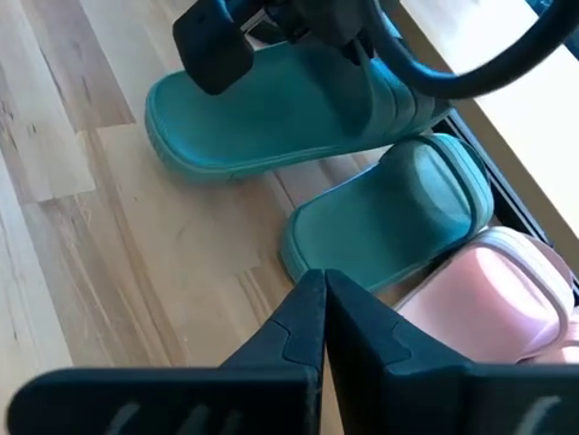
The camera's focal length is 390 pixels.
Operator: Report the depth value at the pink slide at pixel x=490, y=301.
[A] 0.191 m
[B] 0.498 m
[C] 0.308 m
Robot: C
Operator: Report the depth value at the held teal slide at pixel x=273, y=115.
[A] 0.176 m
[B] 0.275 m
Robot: B
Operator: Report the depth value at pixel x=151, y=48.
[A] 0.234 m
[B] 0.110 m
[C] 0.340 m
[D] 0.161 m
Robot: C
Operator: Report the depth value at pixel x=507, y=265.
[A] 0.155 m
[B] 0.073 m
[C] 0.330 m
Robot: C
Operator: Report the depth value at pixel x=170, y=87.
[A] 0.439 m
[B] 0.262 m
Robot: B
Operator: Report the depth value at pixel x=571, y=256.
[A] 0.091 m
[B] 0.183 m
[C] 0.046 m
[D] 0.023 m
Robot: B
